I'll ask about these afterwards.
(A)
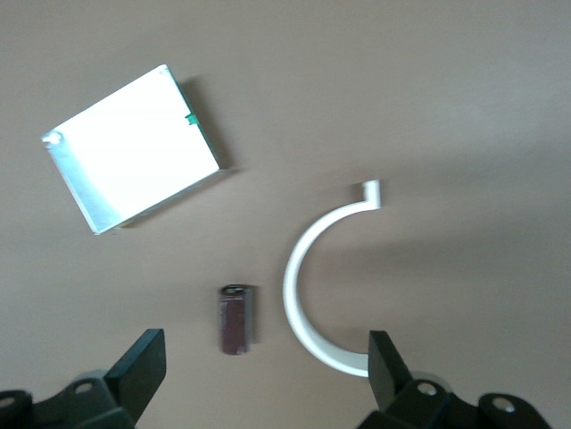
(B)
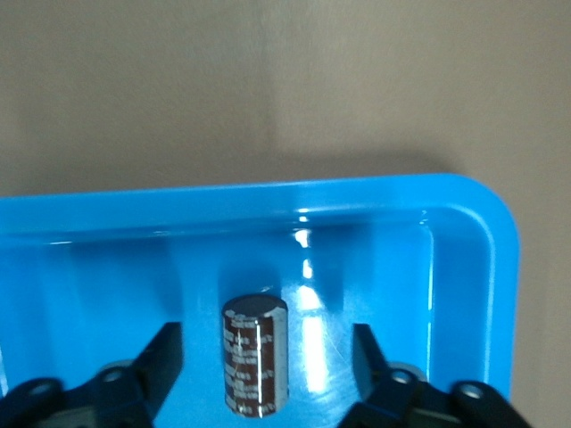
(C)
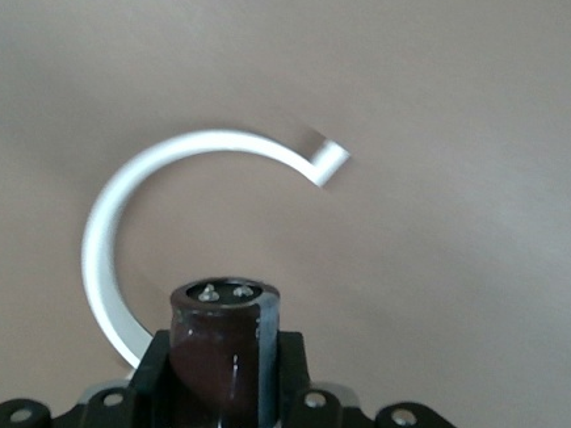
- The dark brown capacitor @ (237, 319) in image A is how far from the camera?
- 329 millimetres.
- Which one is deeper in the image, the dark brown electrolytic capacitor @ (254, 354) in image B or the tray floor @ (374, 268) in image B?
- The tray floor.
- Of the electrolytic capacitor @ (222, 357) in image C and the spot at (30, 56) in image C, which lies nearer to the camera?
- The electrolytic capacitor @ (222, 357) in image C.
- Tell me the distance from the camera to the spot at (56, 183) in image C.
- 310 millimetres.
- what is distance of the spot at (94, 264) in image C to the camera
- 300 millimetres.
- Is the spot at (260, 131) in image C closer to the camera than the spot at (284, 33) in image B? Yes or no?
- No.
